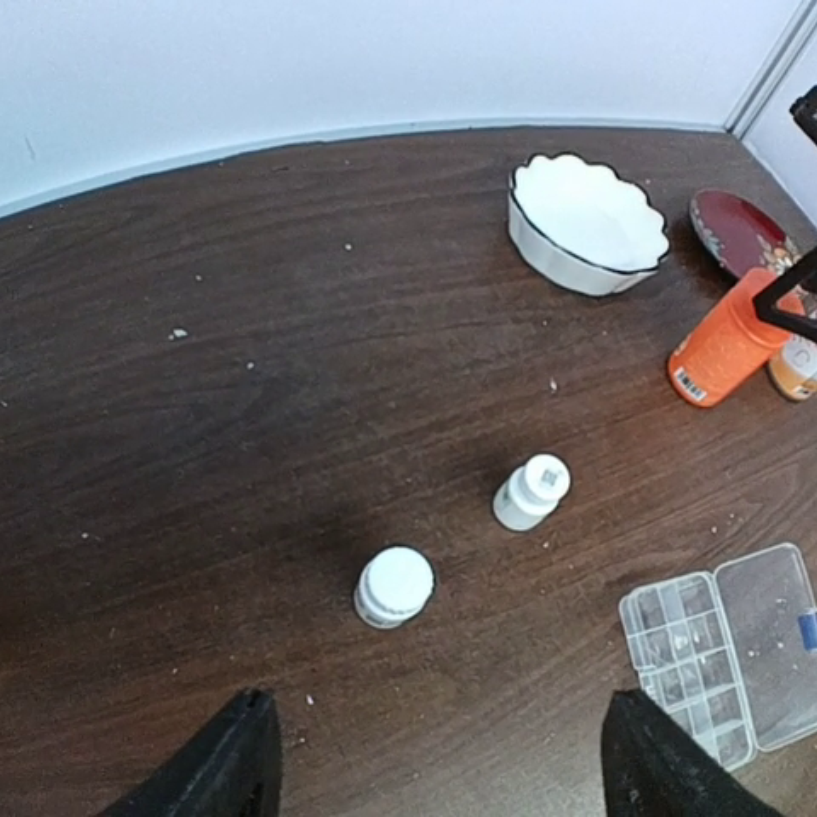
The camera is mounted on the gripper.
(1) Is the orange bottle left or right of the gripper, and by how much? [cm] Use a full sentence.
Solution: The lateral offset of the orange bottle from the gripper fingertips is 19 centimeters right.
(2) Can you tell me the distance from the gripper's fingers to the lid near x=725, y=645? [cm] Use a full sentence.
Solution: Distance from the claw tips to the lid near x=725, y=645 is estimated at 30 centimeters.
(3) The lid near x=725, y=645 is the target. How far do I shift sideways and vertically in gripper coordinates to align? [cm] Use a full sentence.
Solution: The in-plane displacement from the gripper axis to the lid near x=725, y=645 amounts to 18 centimeters right and 17 centimeters down.
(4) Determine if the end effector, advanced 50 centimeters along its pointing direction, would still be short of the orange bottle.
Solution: No.
